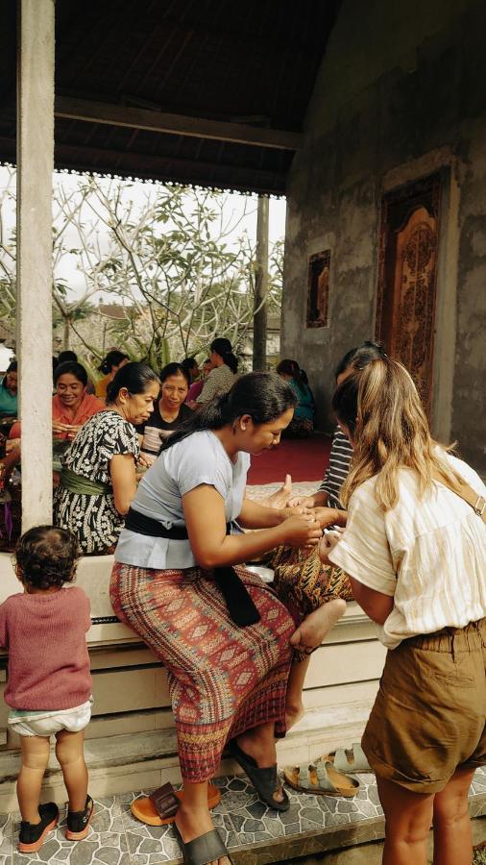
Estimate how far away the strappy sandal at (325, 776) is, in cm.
277.5
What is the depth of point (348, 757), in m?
2.895
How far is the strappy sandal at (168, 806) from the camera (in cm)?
258.6
